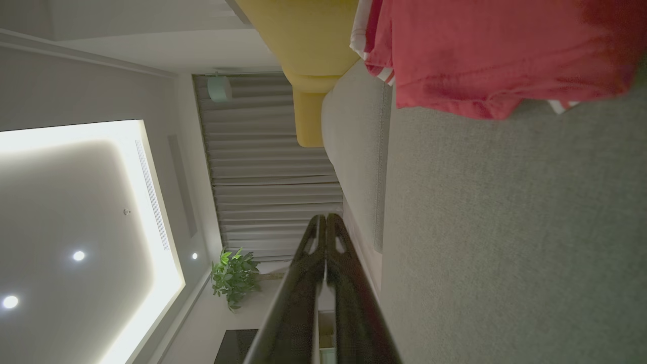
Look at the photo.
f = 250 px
Q1. Distance of the spot at pixel (x=103, y=274) from camera < 83 cm?
A1. No

Q2. Would you say the spot at pixel (x=169, y=333) sits under 100 cm away from the camera?
A2. No

Q3. Can you tell how far the spot at pixel (x=361, y=132) is from the camera, in centimetres? Number only.
A3. 66

Q4. Which is farther away in this picture, the spot at pixel (x=517, y=81) or the spot at pixel (x=324, y=192)?
A4. spot at pixel (x=324, y=192)

Q5. If I'm looking through this camera, how far away is the spot at pixel (x=214, y=103), in centimetres? Number only.
A5. 327

Q6. Distance between the spot at pixel (x=579, y=99) and the spot at pixel (x=361, y=132) please
Answer in centimetres. Number only.
A6. 59

Q7. Guess how far the spot at pixel (x=579, y=99) is from the lens. Answer in centimetres. Number only.
A7. 9

